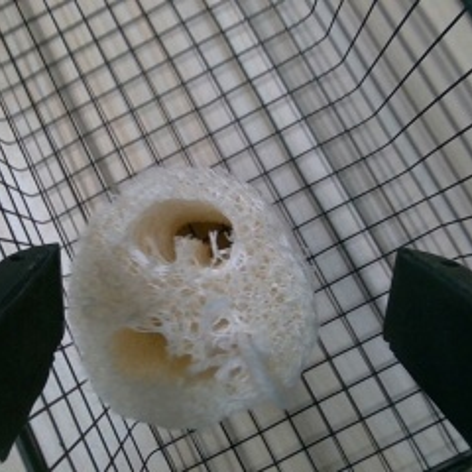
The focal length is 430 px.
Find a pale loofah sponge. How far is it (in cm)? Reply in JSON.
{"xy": [193, 317], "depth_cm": 9.7}
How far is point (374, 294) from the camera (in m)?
0.173
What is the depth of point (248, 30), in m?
0.190
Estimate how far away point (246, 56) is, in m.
0.188
